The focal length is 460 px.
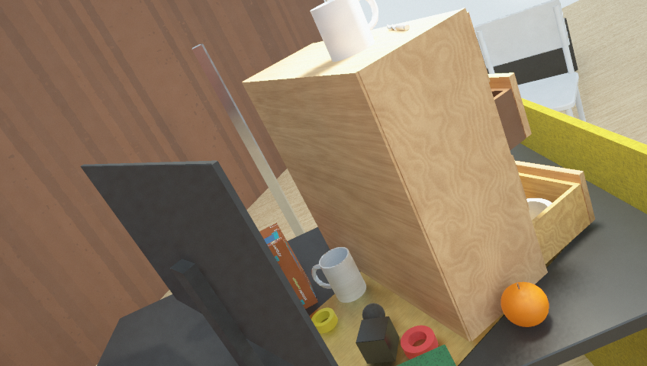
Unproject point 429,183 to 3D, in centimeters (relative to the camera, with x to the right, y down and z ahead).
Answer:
(14.8, 0.1, 64.0)

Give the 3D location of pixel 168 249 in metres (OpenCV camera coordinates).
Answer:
(-0.279, 0.120, 0.827)

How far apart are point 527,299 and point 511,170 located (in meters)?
0.19

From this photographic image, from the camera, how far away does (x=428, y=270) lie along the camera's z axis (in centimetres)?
71.1

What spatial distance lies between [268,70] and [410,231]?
1.557 ft

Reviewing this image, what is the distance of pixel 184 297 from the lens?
38.82 inches

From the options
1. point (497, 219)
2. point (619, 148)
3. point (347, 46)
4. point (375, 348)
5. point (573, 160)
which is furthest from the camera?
point (573, 160)

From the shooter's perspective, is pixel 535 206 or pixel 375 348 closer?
pixel 375 348

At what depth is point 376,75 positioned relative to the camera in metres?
0.57

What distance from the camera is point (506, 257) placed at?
28.99 inches

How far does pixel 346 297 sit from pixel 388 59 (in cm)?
54.0

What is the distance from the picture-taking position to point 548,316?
0.71m

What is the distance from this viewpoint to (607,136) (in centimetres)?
83.9

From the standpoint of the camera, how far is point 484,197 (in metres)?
0.69

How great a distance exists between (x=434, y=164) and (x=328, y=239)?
51.8 centimetres

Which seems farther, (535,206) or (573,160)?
(573,160)

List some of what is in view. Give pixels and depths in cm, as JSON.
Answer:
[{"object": "mug", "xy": [340, 274], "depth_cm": 92.3}, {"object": "ball", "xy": [373, 311], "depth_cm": 83.5}, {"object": "cube", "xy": [378, 340], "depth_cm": 75.0}]

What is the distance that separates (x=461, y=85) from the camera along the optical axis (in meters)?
0.64
